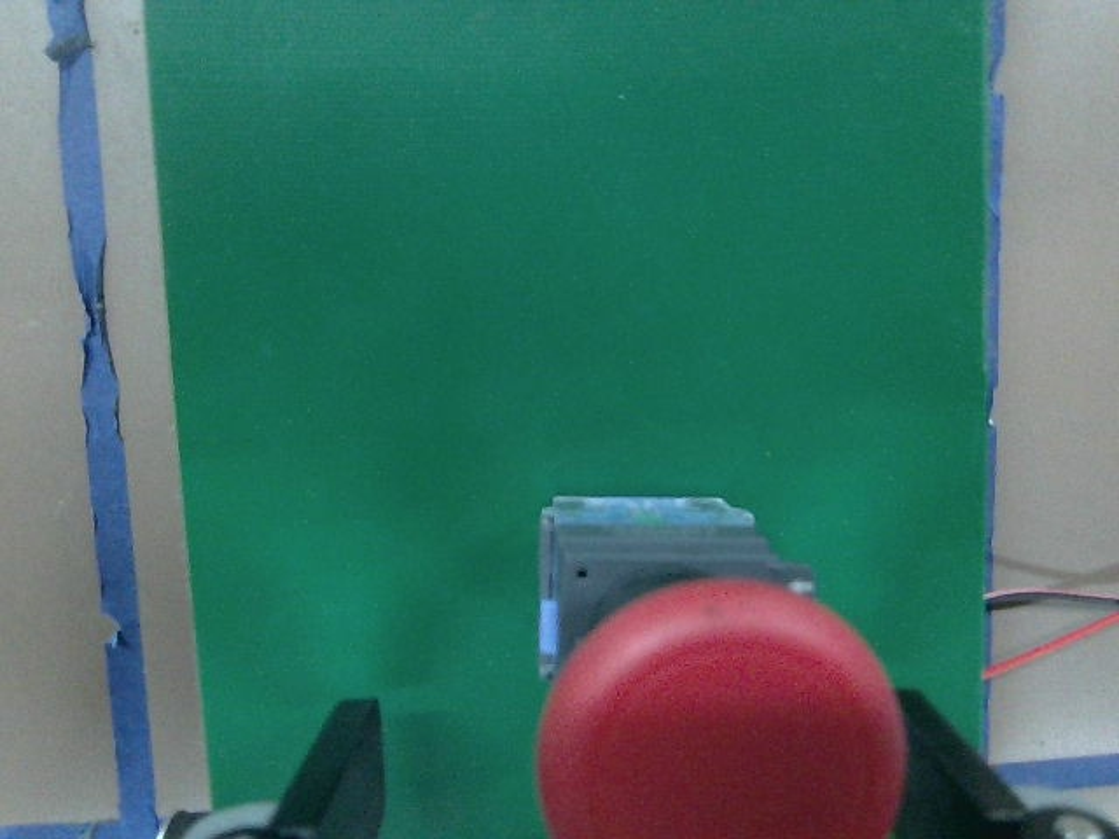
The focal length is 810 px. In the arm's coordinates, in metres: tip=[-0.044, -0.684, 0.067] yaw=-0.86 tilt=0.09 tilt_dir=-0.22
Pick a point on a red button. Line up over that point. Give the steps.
Red button: pixel (724, 708)
Where the gripper would land: (622, 712)
Error right in the image ≈ 0.006 m
Error up in the image ≈ 0.025 m
Image right, in the arm's axes = (cos(yaw), sin(yaw)) = (cos(-0.86), sin(-0.86)) = (0.652, -0.758)
Image up, in the arm's axes = (-sin(yaw), cos(yaw)) = (0.758, 0.652)
Move = error right × image right + error up × image up = 0.006 × (0.652, -0.758) + 0.025 × (0.758, 0.652) = (0.023, 0.012) m
Target = tip + move = (-0.044, -0.684) + (0.023, 0.012) = (-0.021, -0.672) m
Distance to move = √(0.023² + 0.012²) = 0.026 m
Lined up already (within 0.02 m)? 0.026 ≥ 0.02, so no
